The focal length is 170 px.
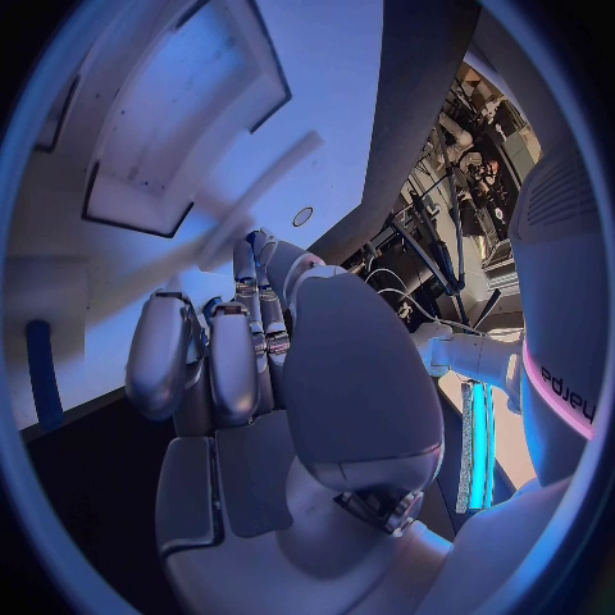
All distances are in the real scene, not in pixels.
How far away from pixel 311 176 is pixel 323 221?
87 mm

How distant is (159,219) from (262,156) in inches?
2.29

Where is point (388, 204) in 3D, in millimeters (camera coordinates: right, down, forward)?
(197, -189, 340)

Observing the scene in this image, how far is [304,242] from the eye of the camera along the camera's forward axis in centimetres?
21.8

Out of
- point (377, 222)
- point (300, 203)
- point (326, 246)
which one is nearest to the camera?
point (300, 203)

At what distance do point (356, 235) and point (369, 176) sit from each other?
0.23m

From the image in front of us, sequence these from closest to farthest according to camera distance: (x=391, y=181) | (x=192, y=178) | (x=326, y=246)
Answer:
(x=192, y=178) → (x=391, y=181) → (x=326, y=246)

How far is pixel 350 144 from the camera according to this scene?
0.11 m

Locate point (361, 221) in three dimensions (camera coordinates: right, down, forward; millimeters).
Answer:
(121, -142, 325)

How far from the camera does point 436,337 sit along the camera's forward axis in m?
0.37

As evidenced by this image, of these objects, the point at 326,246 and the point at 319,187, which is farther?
the point at 326,246

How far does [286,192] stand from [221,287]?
102mm

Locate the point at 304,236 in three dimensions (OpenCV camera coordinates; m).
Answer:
(0.002, -0.068, 0.202)

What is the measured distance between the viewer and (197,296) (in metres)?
0.15

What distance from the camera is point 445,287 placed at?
52.9 cm

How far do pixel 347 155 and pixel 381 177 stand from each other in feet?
0.38

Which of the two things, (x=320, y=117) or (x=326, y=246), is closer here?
(x=320, y=117)

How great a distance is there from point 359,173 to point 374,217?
240 mm

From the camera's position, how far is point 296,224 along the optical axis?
161 mm

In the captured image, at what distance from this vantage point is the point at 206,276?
136 mm

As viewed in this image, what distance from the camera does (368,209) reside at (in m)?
0.29

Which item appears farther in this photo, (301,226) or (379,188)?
(379,188)

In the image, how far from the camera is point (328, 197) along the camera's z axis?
0.16 meters
